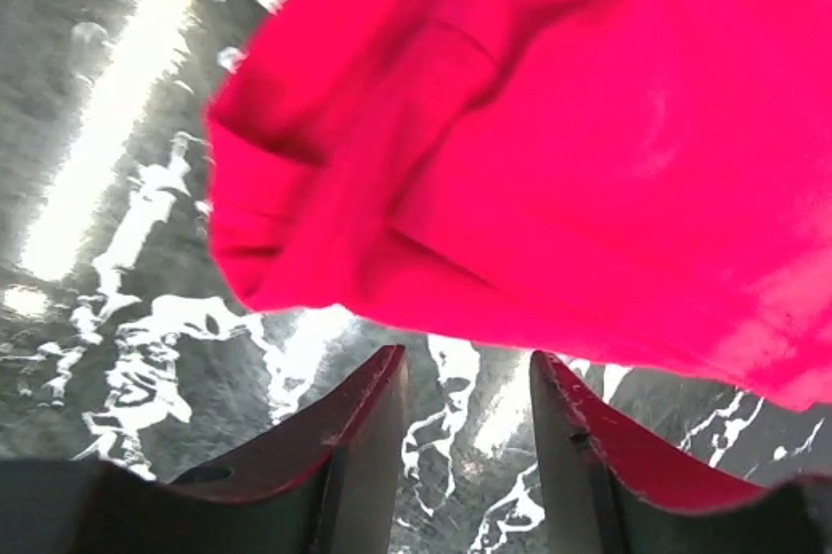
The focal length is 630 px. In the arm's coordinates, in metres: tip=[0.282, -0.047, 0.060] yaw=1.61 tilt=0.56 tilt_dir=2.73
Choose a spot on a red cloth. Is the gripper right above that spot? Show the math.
Red cloth: pixel (672, 132)
Spot straight below the gripper: (441, 317)
Error right in the image: about 0.067 m
Error up in the image: about 0.049 m
Image right, in the arm's axes = (cos(yaw), sin(yaw)) = (cos(1.61), sin(1.61)) = (-0.039, 0.999)
Image up, in the arm's axes = (-sin(yaw), cos(yaw)) = (-0.999, -0.039)
Move = error right * image right + error up * image up = 0.067 * (-0.039, 0.999) + 0.049 * (-0.999, -0.039) = (-0.052, 0.065) m
Target = tip + move = (0.282, -0.047) + (-0.052, 0.065) = (0.230, 0.018) m
Distance to move = sqrt((-0.052)^2 + 0.065^2) = 0.083 m
Lined up (within 0.02 m)? 0.083 >= 0.02, so no
